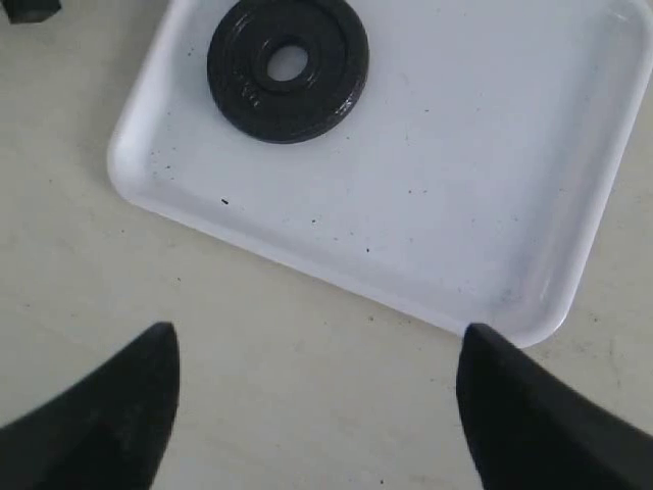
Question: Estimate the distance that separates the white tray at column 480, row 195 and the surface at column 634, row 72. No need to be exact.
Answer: 4 inches.

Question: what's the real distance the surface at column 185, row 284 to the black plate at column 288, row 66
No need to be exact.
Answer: 5 inches.

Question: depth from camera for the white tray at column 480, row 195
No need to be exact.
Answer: 10 inches.

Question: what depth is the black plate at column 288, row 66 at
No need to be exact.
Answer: 12 inches.

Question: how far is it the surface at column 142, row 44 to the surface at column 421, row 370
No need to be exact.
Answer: 10 inches.

